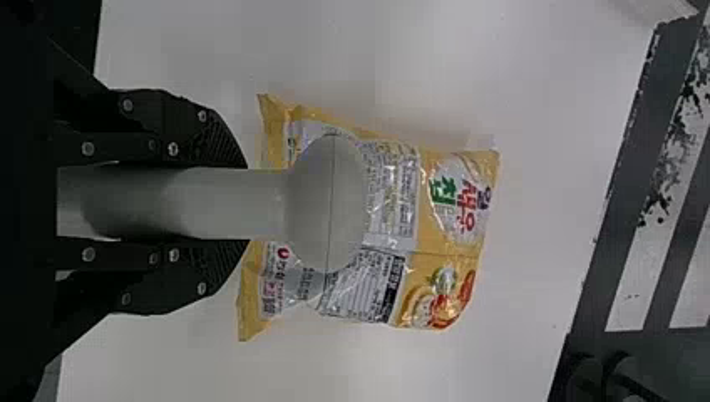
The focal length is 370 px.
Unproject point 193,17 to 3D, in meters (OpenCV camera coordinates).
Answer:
(-0.120, -0.130, 0.258)

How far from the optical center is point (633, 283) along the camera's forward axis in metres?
2.077

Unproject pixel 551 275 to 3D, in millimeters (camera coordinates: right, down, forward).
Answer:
(260, 104, 492)

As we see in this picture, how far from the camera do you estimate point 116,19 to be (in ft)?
0.787

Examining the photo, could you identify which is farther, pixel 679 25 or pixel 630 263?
pixel 630 263

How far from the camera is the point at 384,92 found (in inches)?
13.15

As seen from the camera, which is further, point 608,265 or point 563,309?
point 608,265

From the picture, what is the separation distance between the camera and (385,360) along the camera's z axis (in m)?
0.397

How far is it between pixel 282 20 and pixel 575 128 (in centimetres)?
37.6

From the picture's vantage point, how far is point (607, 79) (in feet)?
1.517

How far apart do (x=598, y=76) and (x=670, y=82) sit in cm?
192.3

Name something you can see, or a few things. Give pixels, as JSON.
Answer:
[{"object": "grey scanner", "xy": [327, 201]}]

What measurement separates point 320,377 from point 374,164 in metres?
0.230

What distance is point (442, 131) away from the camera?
37.0 cm

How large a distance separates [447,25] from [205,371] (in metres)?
0.384

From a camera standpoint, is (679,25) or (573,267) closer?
(573,267)

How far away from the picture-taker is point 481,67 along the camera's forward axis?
374 mm

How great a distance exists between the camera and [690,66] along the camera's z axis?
73.82 inches
